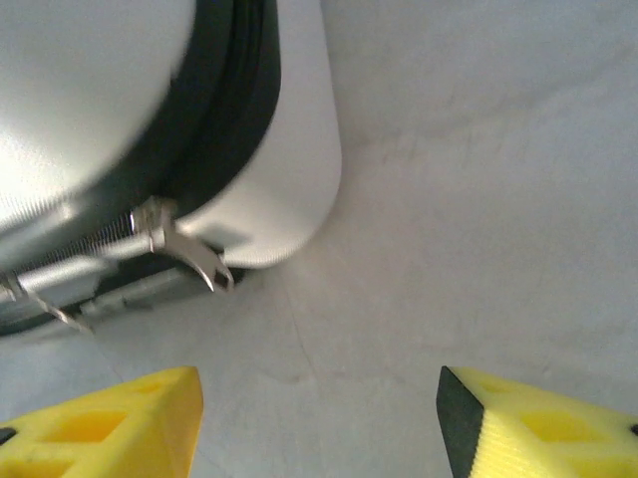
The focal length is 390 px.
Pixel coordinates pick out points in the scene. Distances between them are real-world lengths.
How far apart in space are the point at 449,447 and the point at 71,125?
0.119 meters

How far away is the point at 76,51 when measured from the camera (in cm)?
9.7

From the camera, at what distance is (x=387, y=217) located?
0.635 feet

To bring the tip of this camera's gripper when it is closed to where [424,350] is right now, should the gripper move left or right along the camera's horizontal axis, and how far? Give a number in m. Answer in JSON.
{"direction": "right", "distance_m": 0.045}

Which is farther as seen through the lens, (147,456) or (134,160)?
(134,160)

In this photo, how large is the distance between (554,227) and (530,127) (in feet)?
0.160

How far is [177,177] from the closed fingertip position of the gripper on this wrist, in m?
0.072

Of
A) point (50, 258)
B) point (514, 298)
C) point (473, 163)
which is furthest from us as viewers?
point (473, 163)

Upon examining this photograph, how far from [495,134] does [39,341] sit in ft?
1.134

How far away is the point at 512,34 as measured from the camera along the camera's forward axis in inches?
7.65

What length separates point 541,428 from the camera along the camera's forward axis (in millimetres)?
71

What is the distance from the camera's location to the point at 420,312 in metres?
0.170

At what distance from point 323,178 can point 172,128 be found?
88 mm

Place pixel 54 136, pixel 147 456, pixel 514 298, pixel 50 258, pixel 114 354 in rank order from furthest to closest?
pixel 114 354, pixel 514 298, pixel 50 258, pixel 54 136, pixel 147 456

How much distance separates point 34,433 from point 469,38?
0.237 meters

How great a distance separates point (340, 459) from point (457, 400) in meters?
0.107

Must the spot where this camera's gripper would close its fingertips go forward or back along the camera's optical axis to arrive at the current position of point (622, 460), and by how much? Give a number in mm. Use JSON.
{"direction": "back", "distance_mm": 36}

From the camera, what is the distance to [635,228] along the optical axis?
0.469 ft

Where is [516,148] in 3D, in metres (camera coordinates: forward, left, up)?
(0.174, -0.091, 0.041)

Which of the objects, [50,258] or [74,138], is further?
[50,258]

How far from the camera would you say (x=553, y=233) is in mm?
155

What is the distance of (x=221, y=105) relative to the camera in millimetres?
116

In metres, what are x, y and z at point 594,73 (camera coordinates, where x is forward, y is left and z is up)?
(0.169, -0.122, 0.073)

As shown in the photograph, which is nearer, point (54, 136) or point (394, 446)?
point (54, 136)

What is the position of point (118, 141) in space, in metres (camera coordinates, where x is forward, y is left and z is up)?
(0.103, 0.052, 0.026)

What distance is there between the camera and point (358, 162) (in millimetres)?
213

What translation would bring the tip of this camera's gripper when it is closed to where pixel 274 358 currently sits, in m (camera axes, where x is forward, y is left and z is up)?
(0.104, 0.021, -0.025)
